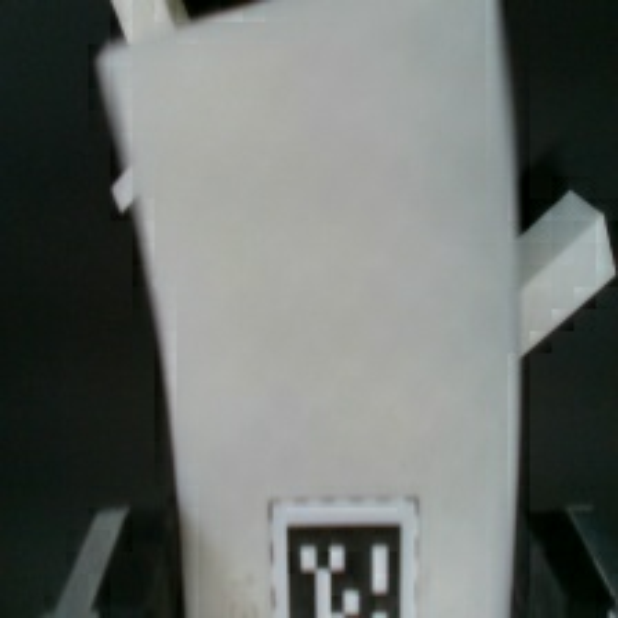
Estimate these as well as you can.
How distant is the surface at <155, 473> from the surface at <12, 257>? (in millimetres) 107
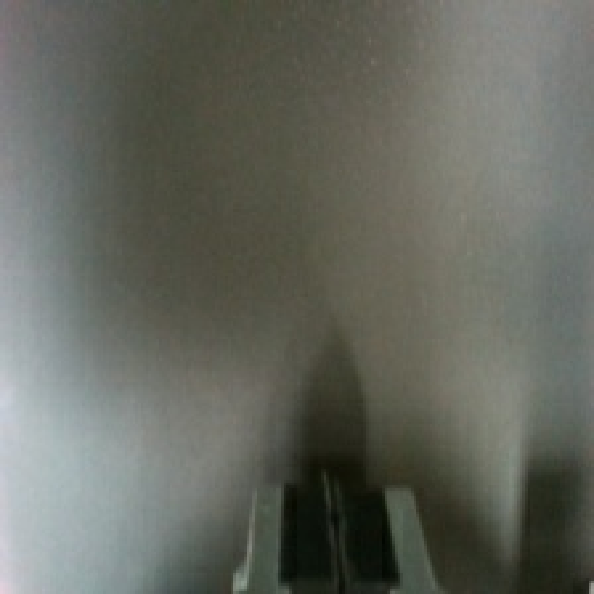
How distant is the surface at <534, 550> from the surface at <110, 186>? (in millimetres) 98
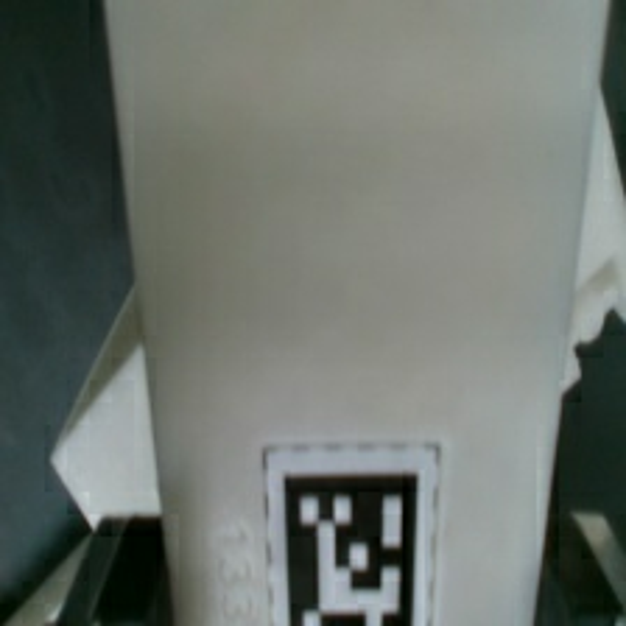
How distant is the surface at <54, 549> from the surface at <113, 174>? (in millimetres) 146
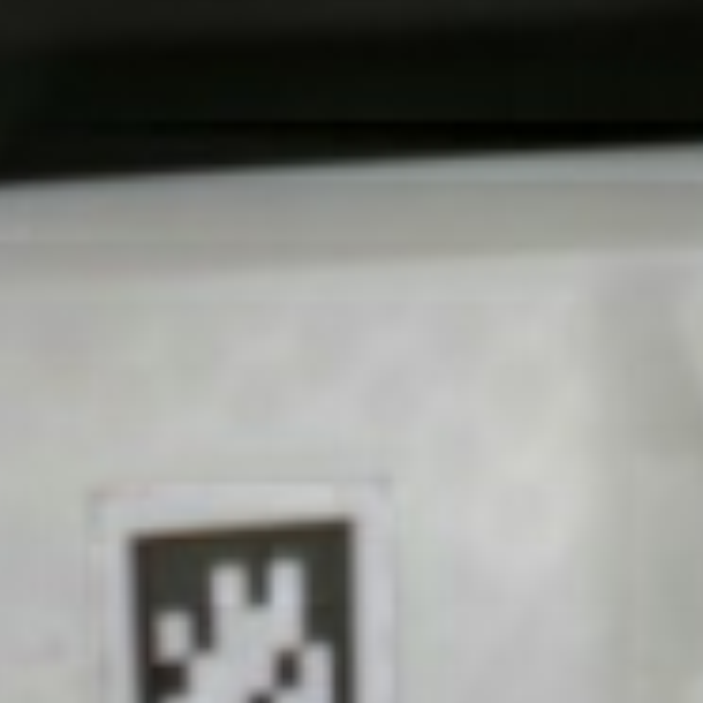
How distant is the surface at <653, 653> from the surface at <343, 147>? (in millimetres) 36
